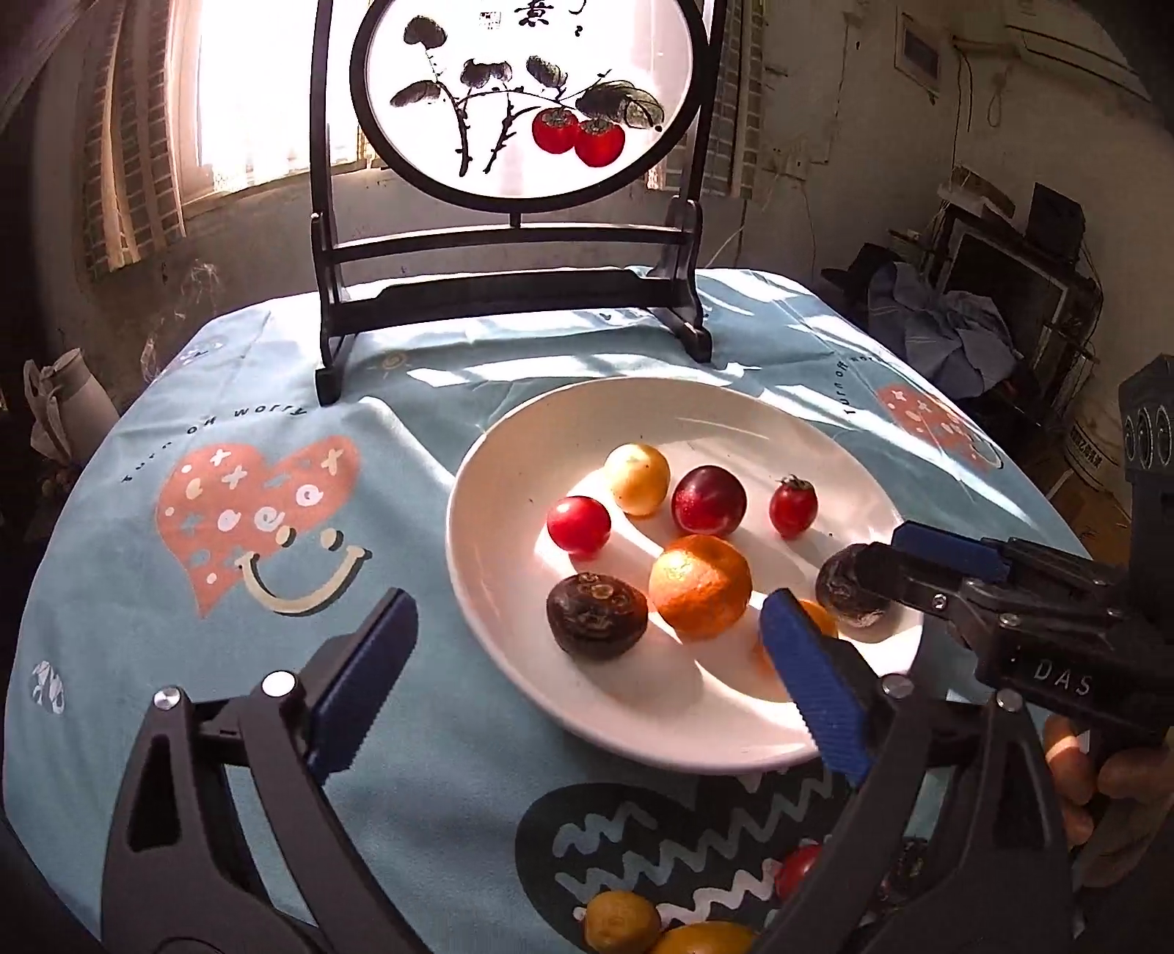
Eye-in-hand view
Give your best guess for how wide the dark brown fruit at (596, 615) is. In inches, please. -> 1.6
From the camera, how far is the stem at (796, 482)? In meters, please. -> 0.234
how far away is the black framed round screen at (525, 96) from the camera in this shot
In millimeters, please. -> 276
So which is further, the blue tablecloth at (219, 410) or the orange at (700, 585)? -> blue tablecloth
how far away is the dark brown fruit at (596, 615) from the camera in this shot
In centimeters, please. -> 17.1
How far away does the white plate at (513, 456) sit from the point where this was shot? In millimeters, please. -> 252
